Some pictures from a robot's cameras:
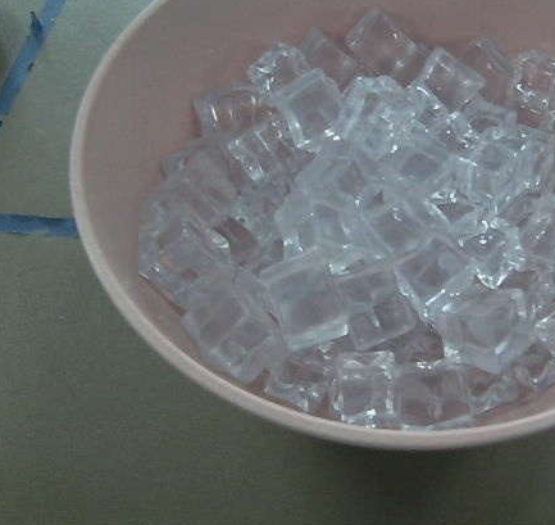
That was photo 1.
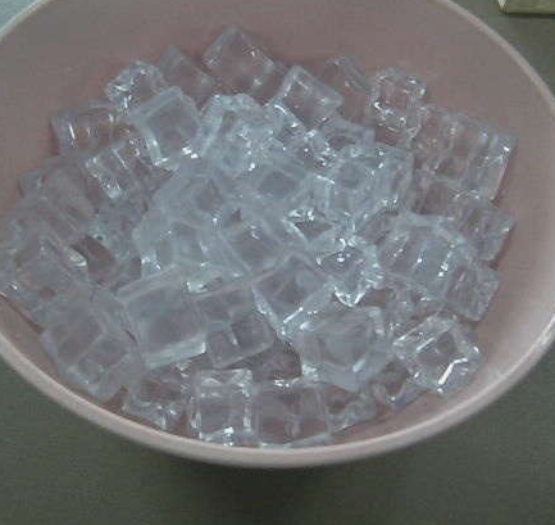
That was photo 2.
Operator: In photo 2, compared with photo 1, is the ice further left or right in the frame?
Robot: left
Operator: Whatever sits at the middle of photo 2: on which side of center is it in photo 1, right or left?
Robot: right
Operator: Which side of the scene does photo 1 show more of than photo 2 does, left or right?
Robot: left
